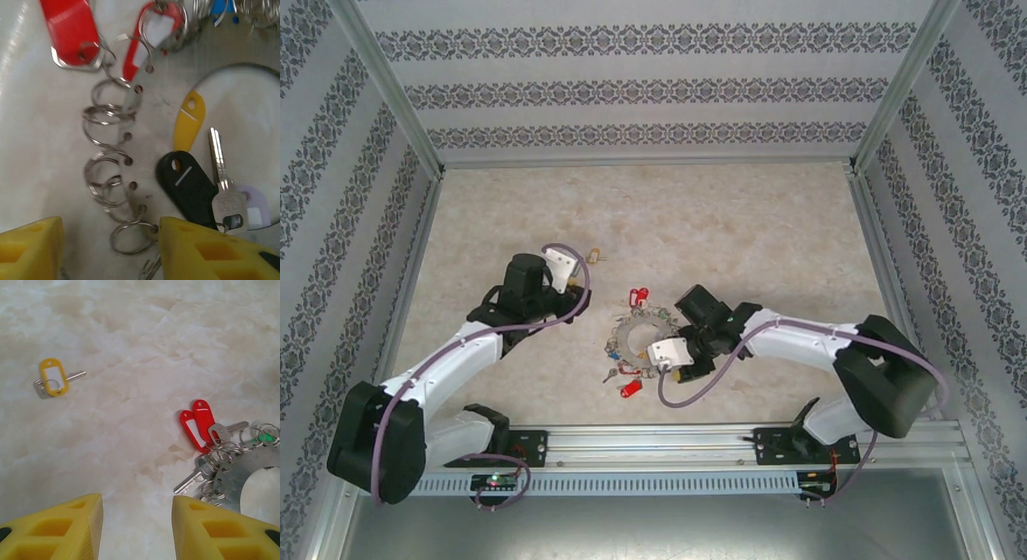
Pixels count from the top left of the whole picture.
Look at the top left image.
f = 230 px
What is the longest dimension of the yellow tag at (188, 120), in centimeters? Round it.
3
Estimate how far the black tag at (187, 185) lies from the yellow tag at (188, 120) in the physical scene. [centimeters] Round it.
3
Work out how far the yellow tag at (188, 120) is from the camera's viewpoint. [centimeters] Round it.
12
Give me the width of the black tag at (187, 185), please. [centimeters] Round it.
2
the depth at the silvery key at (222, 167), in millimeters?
121
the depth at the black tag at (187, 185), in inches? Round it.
4
